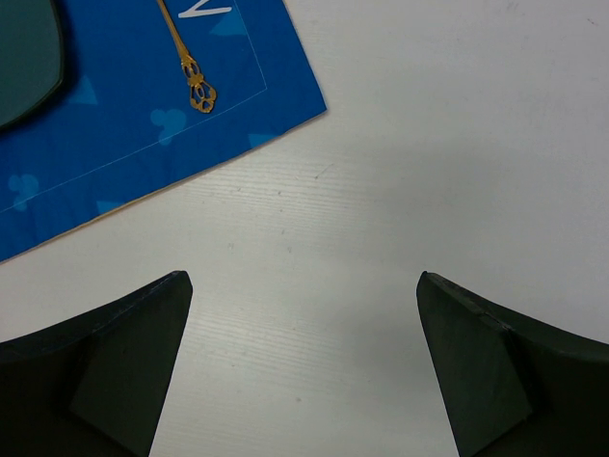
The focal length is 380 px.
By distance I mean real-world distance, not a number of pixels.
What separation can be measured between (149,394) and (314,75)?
11.65 inches

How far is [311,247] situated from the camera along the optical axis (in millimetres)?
331

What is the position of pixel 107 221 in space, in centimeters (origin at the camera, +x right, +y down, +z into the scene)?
(-18.4, -0.7, 35.1)

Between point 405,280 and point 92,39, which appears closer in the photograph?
point 405,280

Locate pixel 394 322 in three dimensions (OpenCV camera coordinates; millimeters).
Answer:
(76, 80, 323)

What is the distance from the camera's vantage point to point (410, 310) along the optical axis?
12.67 inches

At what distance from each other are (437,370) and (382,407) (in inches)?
8.73

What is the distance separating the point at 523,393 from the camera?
76mm

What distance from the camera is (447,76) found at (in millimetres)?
325

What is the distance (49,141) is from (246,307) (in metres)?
0.245

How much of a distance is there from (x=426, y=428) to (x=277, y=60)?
34.4 centimetres

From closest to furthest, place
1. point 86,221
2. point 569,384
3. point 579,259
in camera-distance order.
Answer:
point 569,384, point 579,259, point 86,221

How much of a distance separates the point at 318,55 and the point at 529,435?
1.076ft

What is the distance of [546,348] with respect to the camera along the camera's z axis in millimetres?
72

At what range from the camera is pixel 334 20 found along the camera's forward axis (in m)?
0.336

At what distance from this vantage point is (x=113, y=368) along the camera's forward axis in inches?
3.58

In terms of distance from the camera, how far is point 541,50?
0.319 m

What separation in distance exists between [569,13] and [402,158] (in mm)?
185

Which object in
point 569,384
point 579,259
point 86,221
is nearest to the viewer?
point 569,384

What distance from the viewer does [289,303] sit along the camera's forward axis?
33.1 cm

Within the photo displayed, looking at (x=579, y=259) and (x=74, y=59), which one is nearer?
(x=579, y=259)

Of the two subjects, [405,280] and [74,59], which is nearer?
[405,280]

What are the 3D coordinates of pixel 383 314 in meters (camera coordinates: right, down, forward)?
(0.068, 0.073, 0.324)
